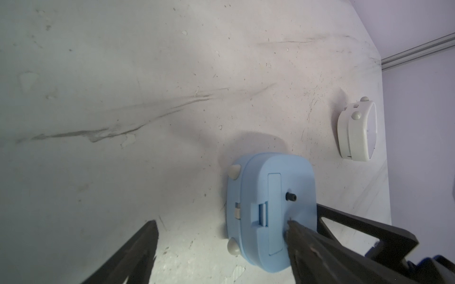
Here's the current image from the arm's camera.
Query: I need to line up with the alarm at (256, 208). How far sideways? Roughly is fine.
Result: Right by 25 mm
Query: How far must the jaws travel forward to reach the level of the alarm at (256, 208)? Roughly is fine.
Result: Approximately 25 mm
